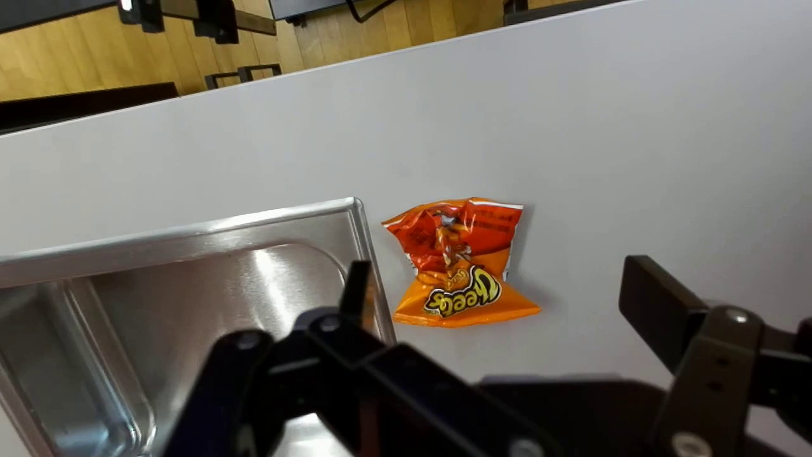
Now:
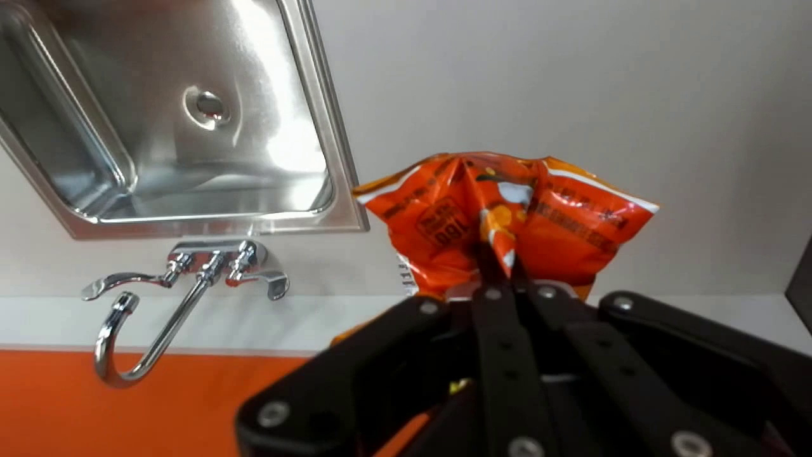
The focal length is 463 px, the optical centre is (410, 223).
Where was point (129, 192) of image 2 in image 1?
[145, 451]
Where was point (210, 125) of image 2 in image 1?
hidden
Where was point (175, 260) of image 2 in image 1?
out of view
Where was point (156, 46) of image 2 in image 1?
[195, 296]
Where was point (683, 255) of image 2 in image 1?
out of view
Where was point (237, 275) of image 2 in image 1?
out of view
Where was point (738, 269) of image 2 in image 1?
out of view
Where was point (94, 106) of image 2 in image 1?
[119, 357]
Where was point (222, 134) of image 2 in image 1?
hidden
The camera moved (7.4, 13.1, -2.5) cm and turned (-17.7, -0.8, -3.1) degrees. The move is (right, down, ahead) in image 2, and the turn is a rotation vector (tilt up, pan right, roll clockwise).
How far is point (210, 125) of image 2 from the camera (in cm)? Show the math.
Match in image 1: hidden, so can't triangulate
Depth ≈ 68.9 cm
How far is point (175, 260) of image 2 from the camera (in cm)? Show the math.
Match in image 1: out of view, so can't triangulate
Depth ≈ 68.1 cm
